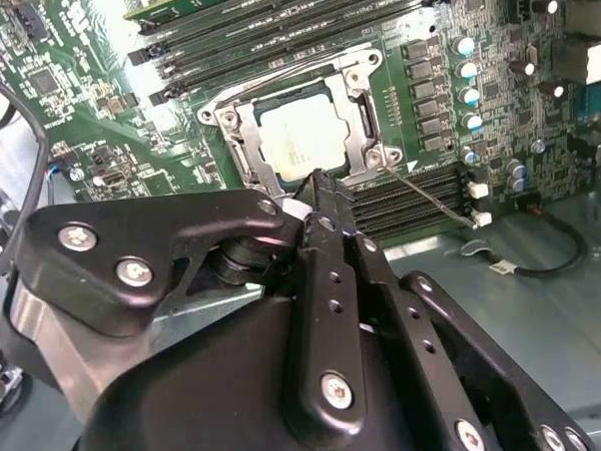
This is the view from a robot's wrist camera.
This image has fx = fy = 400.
Tell me: the surface at column 497, row 22 or the surface at column 216, row 311, which is nearer the camera?

the surface at column 497, row 22

Which object has the greater depth, the surface at column 412, row 214 or the cpu cover located at column 359, row 112?

the surface at column 412, row 214

What depth does the camera see the surface at column 458, row 428 at? Give it in inches.

2.6 inches

Compare the depth of the surface at column 441, row 195 and the surface at column 248, row 352. Which is farther?

the surface at column 441, row 195

I want to know how far the surface at column 425, row 133 is from the camera. Give it in inches.

8.7 inches

